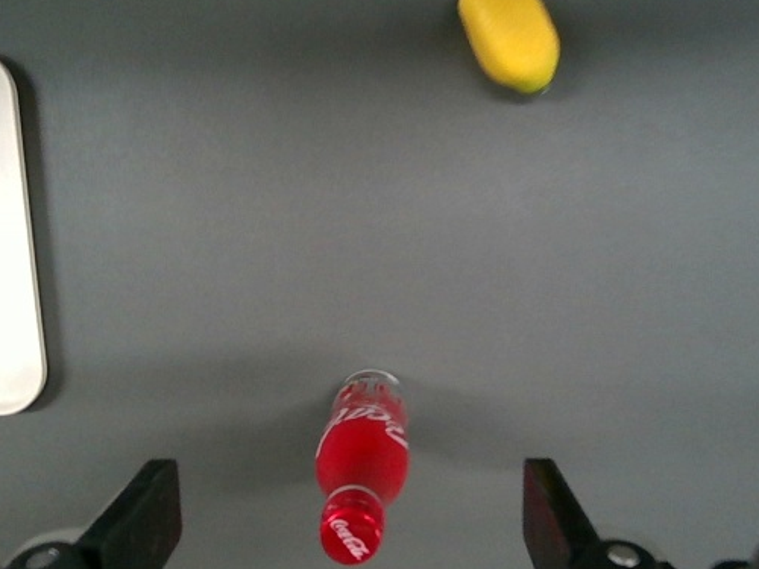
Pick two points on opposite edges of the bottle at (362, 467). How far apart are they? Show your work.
Actual size ~ 4.9 cm
Edges: (316, 467), (407, 467)
Size in the image = 407 - 316 = 91 px
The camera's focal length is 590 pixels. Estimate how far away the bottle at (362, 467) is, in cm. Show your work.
Depth = focal length * actual size / size in the image = 590 * 4.9 / 91 = 31.8 cm
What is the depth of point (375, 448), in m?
0.31
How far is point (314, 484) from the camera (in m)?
0.44
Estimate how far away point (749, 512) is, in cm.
43.3
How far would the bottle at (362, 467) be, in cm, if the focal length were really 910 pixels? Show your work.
Depth = focal length * actual size / size in the image = 910 * 4.9 / 91 = 49.0 cm
